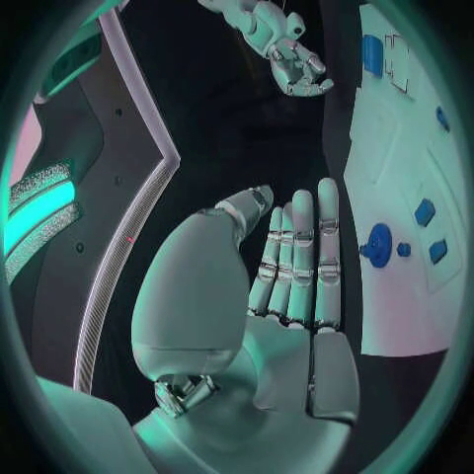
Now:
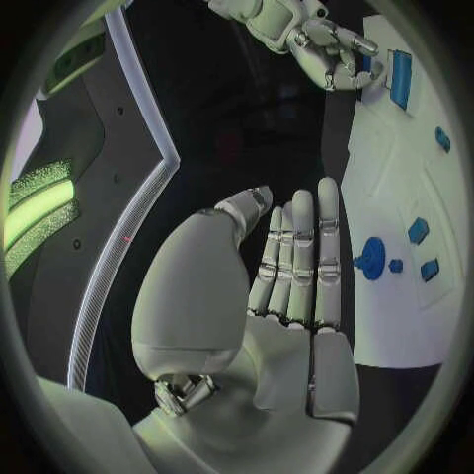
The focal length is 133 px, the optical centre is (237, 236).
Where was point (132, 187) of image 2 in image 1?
[133, 187]
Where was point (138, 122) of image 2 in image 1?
[138, 123]
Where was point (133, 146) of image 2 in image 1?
[133, 147]
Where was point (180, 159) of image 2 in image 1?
[180, 158]
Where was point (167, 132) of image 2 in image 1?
[167, 132]
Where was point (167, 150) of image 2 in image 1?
[167, 150]
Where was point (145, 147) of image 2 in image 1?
[145, 148]
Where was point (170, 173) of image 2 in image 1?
[170, 172]
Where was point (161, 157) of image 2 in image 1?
[161, 157]
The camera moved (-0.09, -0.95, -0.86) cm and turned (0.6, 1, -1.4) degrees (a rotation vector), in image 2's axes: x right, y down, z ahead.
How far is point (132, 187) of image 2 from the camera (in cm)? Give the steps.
Match in image 1: (133, 187)
Lens distortion: too large to triangulate
Depth by eye ~ 113.8 cm
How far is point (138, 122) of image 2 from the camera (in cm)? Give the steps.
Match in image 1: (138, 123)
Lens distortion: too large to triangulate
Depth by eye ~ 99.3 cm
